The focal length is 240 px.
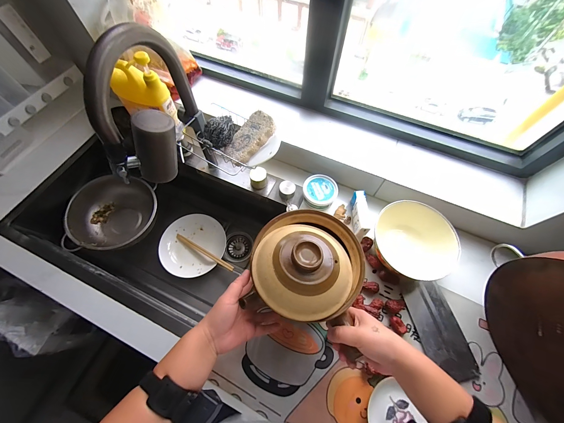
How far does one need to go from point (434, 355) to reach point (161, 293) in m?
0.715

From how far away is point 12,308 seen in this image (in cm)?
60.4

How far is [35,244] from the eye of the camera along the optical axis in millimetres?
610

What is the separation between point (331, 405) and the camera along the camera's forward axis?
44.9cm

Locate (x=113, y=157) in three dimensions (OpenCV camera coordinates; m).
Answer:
(-0.261, -0.084, 0.371)

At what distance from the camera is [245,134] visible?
494 mm

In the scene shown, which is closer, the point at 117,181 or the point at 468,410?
the point at 468,410

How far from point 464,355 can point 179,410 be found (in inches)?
20.80

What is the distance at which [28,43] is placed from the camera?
0.584 metres

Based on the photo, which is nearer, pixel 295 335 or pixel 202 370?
pixel 202 370

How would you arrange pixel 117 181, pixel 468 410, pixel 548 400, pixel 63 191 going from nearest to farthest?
1. pixel 468 410
2. pixel 548 400
3. pixel 63 191
4. pixel 117 181

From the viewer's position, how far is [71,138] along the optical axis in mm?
752

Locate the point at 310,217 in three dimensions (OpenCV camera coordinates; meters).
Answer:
(0.054, 0.011, 0.450)

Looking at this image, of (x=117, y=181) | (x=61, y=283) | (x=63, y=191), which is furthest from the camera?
(x=117, y=181)

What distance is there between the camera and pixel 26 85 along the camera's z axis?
24.53 inches

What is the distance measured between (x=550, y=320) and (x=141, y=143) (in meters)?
0.706

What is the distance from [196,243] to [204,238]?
0.032 metres

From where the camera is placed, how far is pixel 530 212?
518 millimetres

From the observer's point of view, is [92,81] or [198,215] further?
[198,215]

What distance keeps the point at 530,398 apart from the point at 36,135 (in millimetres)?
1307

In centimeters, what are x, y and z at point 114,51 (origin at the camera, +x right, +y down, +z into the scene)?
(-21.9, -21.0, 31.3)

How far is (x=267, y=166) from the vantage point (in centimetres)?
72.2
